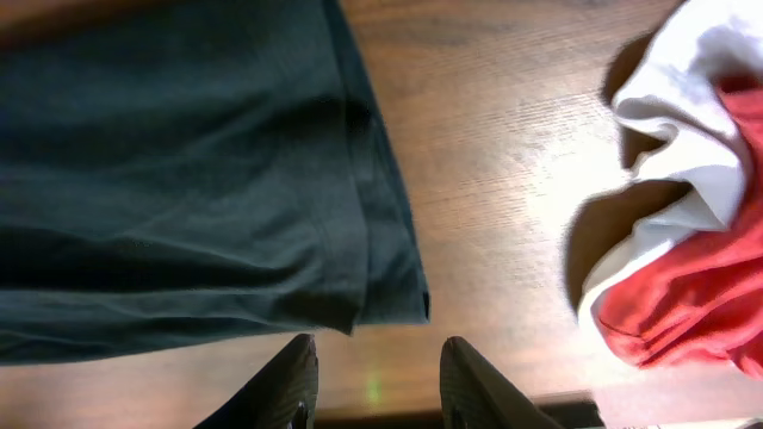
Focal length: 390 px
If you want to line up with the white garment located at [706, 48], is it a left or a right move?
Right
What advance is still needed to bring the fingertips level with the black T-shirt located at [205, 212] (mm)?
114 mm
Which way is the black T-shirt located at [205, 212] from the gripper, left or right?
Left
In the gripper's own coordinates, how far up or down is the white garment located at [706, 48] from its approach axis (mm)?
Up by 68 mm
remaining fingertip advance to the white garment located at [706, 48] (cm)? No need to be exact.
8 cm
